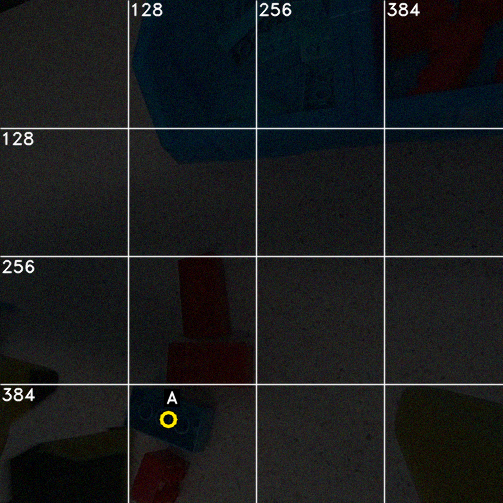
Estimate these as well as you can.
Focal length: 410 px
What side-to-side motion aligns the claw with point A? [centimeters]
Just about 2.2 centimetres to the left.
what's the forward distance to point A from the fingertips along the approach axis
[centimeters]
15.1 centimetres in the pointing direction.
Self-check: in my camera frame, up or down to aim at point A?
Down, as the camera sees it.
